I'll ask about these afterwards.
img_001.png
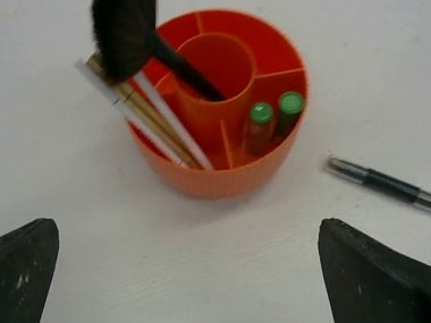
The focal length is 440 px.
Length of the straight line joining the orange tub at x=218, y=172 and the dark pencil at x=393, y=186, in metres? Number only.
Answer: 0.178
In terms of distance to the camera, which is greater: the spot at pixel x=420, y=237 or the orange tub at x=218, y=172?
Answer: spot at pixel x=420, y=237
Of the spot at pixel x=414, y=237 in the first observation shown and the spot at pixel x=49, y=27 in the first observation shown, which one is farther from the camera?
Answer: spot at pixel x=49, y=27 in the first observation shown
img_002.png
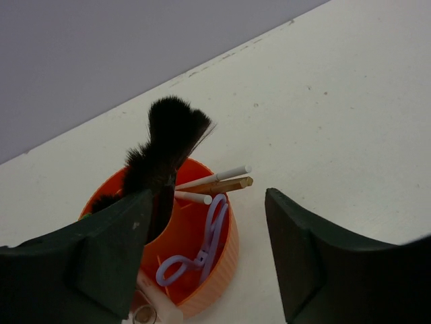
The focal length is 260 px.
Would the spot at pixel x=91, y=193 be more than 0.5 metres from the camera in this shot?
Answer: No.
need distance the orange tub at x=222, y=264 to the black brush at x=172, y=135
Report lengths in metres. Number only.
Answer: 0.117
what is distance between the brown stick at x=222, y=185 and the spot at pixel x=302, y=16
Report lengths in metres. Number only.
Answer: 0.482
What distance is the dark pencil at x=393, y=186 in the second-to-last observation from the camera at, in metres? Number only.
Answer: 0.402
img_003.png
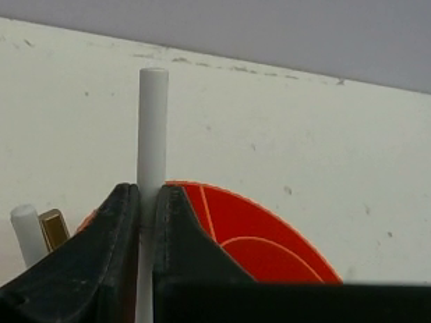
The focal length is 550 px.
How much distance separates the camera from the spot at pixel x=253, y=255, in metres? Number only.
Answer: 0.214
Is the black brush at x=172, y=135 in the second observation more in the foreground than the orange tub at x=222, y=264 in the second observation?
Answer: Yes.
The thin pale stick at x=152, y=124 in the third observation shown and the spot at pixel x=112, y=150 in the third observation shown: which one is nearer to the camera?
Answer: thin pale stick at x=152, y=124 in the third observation shown
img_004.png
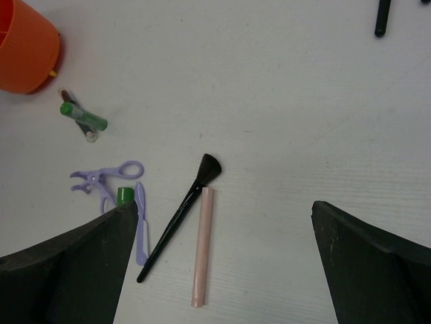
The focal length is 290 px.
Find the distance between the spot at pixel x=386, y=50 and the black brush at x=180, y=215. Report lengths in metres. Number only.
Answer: 0.288
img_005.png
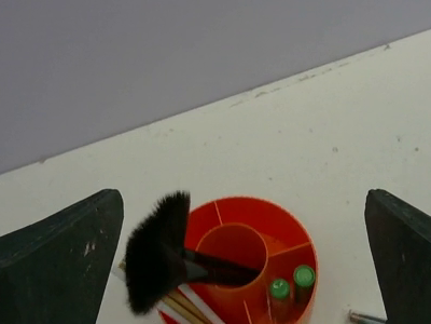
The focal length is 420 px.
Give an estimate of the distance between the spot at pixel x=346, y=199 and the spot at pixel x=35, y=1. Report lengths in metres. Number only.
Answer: 0.415
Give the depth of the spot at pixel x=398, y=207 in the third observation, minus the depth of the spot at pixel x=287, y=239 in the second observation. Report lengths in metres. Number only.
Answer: 0.425
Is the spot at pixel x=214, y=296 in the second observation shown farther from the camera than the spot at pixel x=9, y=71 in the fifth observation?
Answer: No.
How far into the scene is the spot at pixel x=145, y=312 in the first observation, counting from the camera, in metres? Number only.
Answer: 0.377
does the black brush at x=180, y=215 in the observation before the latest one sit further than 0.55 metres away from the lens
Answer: No.
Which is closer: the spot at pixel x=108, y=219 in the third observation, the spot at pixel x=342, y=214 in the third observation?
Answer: spot at pixel x=108, y=219 in the third observation
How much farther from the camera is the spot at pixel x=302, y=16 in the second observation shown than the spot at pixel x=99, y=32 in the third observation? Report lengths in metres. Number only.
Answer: 0.079
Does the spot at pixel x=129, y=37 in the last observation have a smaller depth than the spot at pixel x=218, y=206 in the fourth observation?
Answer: No.
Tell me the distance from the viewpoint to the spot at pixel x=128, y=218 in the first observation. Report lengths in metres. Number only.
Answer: 0.410
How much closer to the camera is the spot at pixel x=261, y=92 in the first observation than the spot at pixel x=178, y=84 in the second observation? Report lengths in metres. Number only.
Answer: 0.124
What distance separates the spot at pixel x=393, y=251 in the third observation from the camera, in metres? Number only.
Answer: 0.479
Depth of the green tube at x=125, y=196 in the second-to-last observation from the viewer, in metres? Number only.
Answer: 0.375
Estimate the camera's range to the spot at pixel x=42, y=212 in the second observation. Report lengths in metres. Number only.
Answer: 0.382
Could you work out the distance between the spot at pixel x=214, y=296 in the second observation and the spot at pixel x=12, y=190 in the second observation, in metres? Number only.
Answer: 0.384
